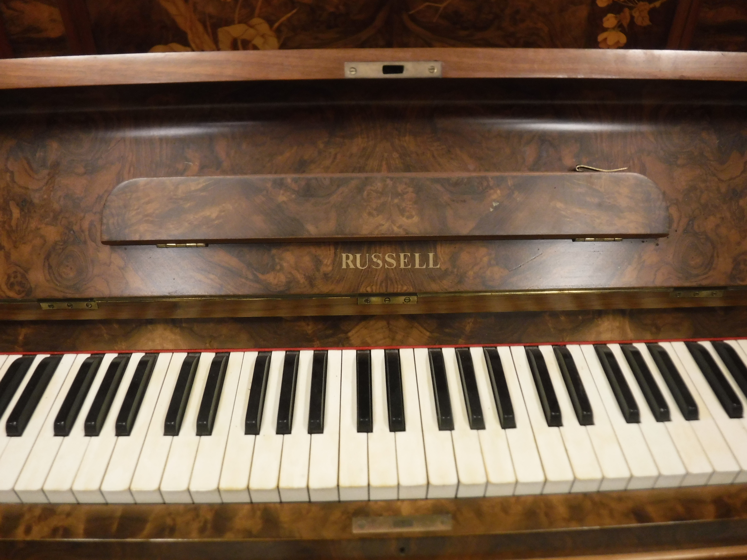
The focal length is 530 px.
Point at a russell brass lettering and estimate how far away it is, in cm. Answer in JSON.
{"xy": [390, 260], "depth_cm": 50.5}
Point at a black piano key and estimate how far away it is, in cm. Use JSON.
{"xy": [287, 393], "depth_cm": 48.9}
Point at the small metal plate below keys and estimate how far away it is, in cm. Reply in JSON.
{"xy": [403, 523], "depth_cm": 44.1}
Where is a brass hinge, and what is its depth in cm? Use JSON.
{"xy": [385, 299], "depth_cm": 51.3}
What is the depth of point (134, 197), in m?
0.489
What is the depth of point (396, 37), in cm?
54.1
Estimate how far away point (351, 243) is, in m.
0.506
